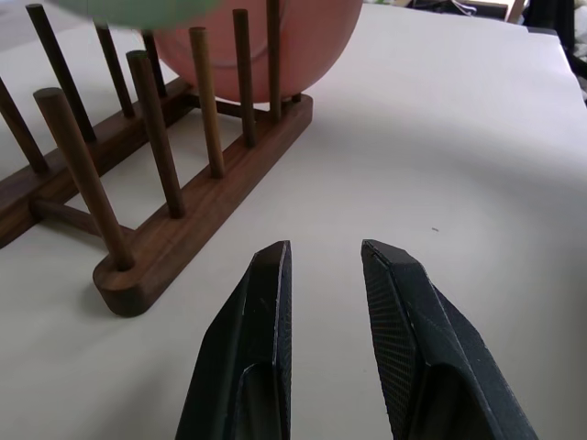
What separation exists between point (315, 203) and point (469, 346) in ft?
0.542

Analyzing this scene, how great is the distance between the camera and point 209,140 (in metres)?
0.193

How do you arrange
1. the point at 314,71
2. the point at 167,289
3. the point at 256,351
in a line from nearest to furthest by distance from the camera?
the point at 256,351, the point at 167,289, the point at 314,71

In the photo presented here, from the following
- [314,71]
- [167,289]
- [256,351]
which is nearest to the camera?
[256,351]

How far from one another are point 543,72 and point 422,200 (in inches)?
11.99

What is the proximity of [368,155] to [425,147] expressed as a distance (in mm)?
47

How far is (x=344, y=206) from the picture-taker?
220mm

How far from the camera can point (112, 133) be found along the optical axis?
0.245 m

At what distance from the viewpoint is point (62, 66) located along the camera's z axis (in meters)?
0.207

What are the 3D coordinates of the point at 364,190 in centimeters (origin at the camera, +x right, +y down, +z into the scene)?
(4.6, -2.0, 23.2)

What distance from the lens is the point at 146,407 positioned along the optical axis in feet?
0.432

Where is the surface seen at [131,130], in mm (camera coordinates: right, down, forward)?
(-114, -64, 254)

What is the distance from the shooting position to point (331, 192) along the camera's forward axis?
0.231 metres

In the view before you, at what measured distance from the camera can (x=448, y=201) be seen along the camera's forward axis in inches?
8.87

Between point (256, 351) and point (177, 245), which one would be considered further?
point (177, 245)

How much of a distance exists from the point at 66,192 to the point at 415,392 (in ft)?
0.730

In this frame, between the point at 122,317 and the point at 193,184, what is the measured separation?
0.080 m

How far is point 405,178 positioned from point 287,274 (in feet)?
0.591

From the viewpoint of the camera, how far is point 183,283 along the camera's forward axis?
0.578 feet

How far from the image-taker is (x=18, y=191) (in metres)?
0.198

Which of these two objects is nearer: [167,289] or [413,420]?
[413,420]

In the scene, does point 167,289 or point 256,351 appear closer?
point 256,351

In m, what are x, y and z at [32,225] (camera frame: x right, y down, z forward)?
(-0.147, 0.002, 0.202)
